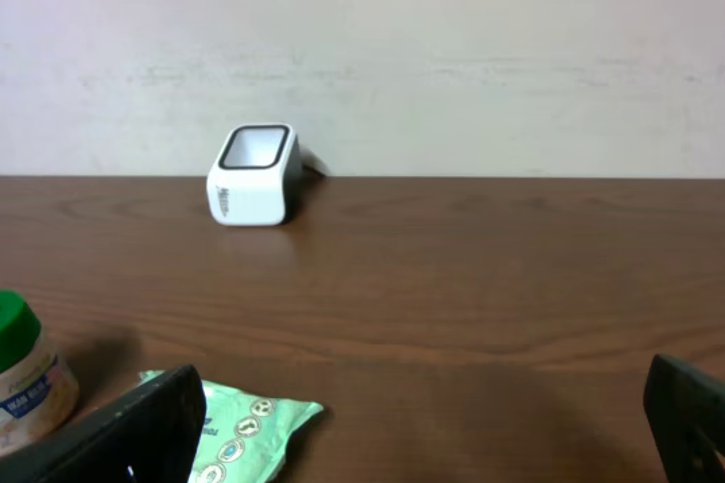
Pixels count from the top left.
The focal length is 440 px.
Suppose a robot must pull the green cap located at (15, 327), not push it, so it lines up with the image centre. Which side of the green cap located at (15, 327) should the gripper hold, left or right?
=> Right
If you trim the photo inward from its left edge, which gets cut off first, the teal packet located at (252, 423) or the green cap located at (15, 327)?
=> The green cap
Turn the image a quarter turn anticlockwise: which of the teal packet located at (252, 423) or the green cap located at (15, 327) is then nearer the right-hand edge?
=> The teal packet
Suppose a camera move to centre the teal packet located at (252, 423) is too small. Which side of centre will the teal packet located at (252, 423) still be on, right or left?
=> Left
